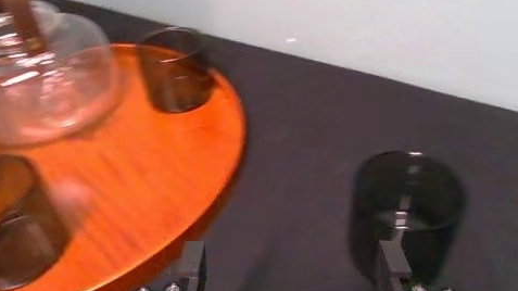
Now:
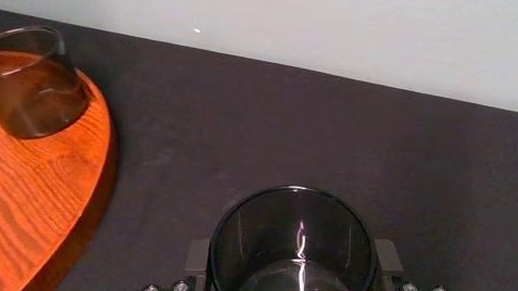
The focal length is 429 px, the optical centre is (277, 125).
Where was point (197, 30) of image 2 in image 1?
[292, 40]
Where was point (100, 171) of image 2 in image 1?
[240, 139]
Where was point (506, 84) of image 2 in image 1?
out of view
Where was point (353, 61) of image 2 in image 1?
[423, 73]
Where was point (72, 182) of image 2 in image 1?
[214, 147]
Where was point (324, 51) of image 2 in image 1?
[399, 63]
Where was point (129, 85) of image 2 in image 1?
[240, 79]
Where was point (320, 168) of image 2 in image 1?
[403, 150]
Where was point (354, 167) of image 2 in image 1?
[429, 151]
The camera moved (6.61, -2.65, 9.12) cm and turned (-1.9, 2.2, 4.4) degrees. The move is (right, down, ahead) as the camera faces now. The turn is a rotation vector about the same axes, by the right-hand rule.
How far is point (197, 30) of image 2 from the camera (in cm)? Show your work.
In image 1: (292, 40)
Lens distortion: small
Corrected for the turn = (292, 40) rotated by (1.9, -2.2, -4.4) degrees = (268, 25)
Shift in x = 268 - 197 = 71 px
Pixels from centre = 268 - 277 = -9 px
Depth = (focal length * move right - pixels from centre * move ahead) / shift = (429 * 6.61 - (-9) * 9.12) / 71 = (2835.69 - (-82.08)) / 71 = 2917.77 / 71 = 41.1 cm
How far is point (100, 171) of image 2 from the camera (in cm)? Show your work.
In image 1: (240, 139)
Lens distortion: small
Corrected for the turn = (240, 139) rotated by (1.9, -2.2, -4.4) degrees = (224, 128)
Shift in x = 224 - 100 = 124 px
Pixels from centre = 224 - 277 = -53 px
Depth = (focal length * move right - pixels from centre * move ahead) / shift = (429 * 6.61 - (-53) * 9.12) / 124 = (2835.69 - (-483.36)) / 124 = 3319.05 / 124 = 26.8 cm
